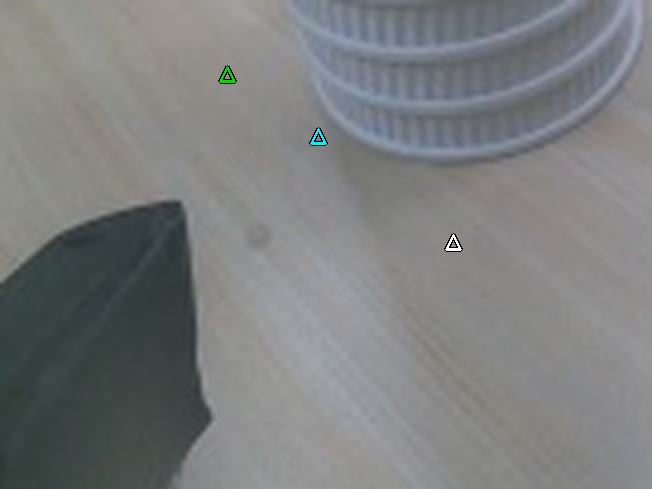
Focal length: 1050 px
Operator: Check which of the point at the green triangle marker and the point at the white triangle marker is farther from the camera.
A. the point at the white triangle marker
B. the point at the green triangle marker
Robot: B
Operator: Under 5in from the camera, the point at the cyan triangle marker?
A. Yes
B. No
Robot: B
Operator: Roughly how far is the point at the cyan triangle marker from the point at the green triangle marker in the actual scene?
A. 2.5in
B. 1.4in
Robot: B
